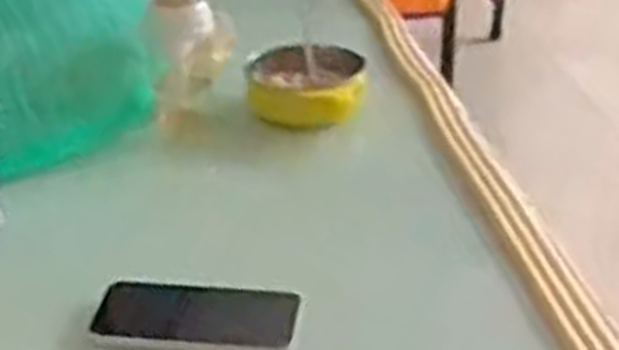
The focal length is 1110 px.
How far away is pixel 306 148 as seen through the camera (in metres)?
1.071

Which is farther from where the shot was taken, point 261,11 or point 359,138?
point 261,11

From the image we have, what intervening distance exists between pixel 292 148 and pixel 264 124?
36mm

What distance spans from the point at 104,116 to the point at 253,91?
5.69 inches

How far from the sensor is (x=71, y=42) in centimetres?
106.2

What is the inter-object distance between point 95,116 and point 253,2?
367 millimetres

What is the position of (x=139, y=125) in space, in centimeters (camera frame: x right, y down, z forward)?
(-16.3, -4.7, 105.8)

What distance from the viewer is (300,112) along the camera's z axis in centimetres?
104.9

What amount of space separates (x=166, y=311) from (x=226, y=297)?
0.141 feet

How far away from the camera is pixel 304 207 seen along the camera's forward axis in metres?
1.064

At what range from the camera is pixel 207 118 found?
107.4 cm

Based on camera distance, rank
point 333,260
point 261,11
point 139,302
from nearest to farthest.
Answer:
point 139,302 → point 333,260 → point 261,11

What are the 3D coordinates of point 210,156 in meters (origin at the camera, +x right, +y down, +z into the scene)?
(-0.097, -0.018, 1.083)

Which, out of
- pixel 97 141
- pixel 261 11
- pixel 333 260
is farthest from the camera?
pixel 261 11

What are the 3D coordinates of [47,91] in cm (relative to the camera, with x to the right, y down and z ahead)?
(-24.5, -7.8, 102.9)

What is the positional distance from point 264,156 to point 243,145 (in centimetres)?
2.3

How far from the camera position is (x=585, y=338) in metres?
0.762

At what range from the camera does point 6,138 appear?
0.982 meters

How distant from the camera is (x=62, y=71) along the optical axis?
1.048m

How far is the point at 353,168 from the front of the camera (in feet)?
3.499

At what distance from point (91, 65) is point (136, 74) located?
4.4 centimetres

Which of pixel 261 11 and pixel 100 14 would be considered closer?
pixel 100 14

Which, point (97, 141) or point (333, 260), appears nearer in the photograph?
point (333, 260)
